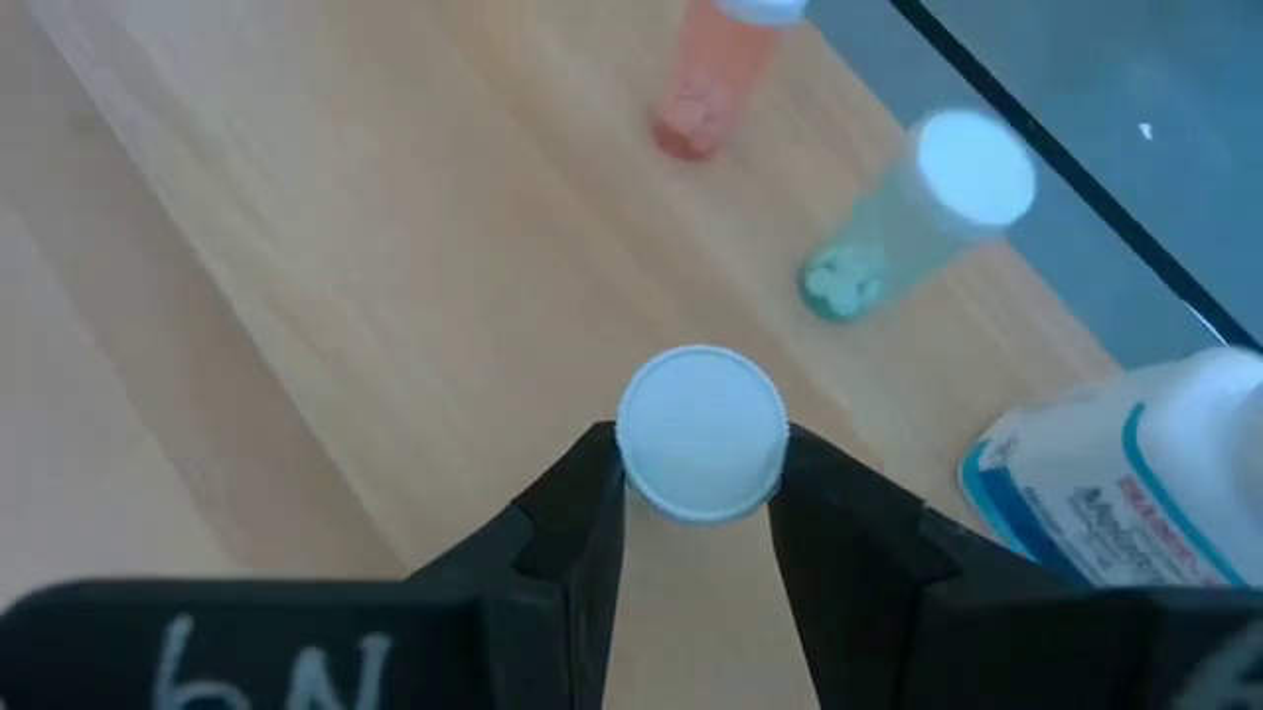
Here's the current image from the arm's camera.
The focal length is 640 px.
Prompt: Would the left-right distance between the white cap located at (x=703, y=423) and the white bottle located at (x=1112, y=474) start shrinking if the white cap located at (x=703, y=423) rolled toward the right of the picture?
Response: Yes

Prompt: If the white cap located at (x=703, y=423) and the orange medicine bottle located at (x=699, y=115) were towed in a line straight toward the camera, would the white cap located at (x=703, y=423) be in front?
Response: Yes

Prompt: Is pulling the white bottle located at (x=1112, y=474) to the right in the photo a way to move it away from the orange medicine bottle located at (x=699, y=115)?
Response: Yes

